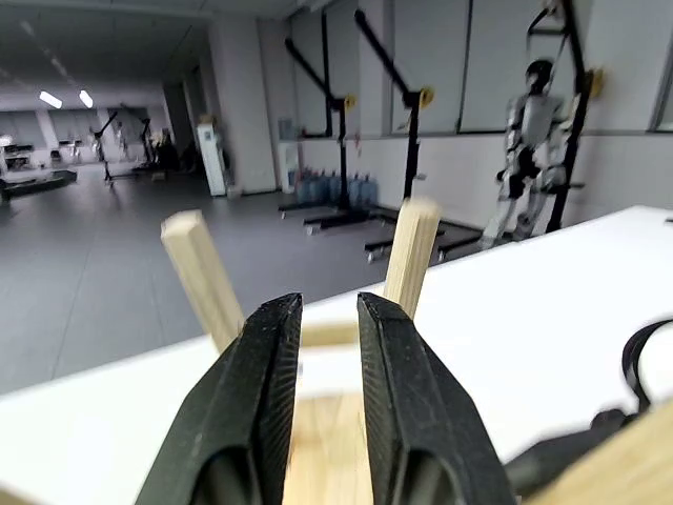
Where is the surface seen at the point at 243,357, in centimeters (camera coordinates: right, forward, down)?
(-1.9, 6.5, 1.7)

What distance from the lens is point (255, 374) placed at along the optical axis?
0.06m

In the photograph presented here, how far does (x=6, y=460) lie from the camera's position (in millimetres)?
312

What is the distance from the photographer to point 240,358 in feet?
0.21

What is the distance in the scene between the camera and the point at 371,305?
8.4cm

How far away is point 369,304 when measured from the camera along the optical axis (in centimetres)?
8.5

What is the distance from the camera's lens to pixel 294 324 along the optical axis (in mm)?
84

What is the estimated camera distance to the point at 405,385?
5.9 centimetres

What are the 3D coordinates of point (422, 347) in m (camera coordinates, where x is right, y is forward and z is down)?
(0.018, 0.067, 0.015)

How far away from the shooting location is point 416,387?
59mm

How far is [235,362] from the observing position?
0.06m
